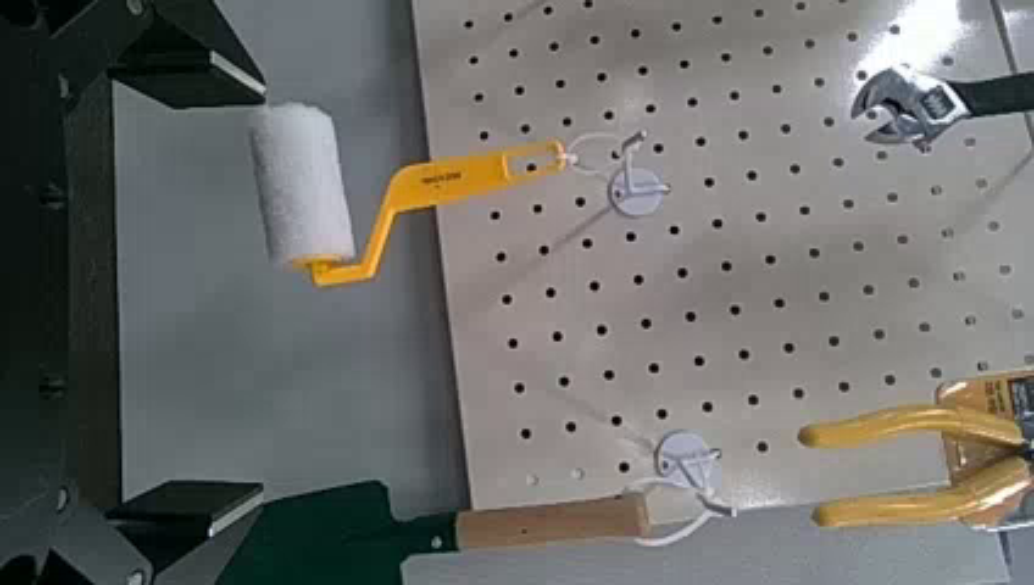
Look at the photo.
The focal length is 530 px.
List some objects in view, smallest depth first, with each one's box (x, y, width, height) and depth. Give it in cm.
- yellow handled pliers: [797, 405, 235, 121], 24.0 cm
- yellow paint roller: [251, 105, 315, 183], 26.0 cm
- white pegboard: [415, 0, 619, 507], 34.0 cm

